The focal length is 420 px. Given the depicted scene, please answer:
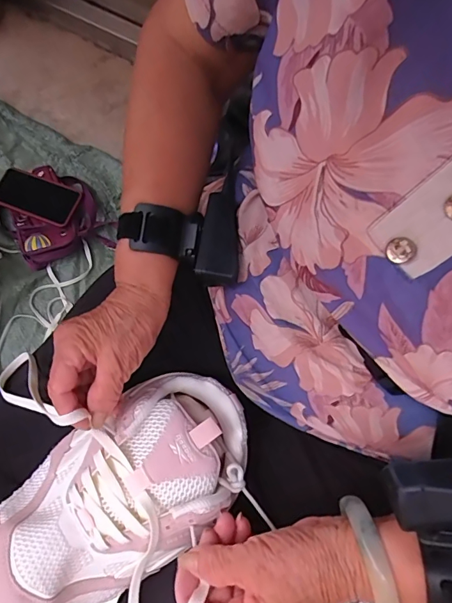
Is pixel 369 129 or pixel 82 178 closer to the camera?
pixel 369 129

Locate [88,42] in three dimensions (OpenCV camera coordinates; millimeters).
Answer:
(-338, -620, 961)

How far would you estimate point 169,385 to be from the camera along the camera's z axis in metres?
0.365

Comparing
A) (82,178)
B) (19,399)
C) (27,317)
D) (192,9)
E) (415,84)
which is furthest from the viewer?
(82,178)

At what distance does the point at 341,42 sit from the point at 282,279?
15.5cm

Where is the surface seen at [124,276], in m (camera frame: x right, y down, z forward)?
(-0.081, -0.019, 0.312)

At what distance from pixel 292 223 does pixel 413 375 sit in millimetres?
109

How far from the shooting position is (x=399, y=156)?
209 mm

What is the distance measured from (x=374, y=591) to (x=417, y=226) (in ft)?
0.691

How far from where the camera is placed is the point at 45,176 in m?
0.773

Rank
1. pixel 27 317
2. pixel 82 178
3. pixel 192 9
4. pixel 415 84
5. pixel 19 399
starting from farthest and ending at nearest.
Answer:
pixel 82 178
pixel 27 317
pixel 19 399
pixel 192 9
pixel 415 84

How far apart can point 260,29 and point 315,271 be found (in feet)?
0.506

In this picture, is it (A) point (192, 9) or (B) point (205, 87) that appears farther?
(B) point (205, 87)

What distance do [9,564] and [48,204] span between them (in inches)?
24.86

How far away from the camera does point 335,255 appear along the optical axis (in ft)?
0.807

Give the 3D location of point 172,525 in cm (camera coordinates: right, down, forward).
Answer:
(-4.2, 16.3, 30.5)

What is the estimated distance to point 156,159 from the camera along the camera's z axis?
0.310 metres

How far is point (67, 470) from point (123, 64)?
0.952 m

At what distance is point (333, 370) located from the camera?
308mm

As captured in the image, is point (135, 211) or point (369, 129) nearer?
point (369, 129)

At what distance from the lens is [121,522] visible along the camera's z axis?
30.4 cm

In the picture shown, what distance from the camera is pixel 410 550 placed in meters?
0.262

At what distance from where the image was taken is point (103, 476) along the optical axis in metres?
0.312
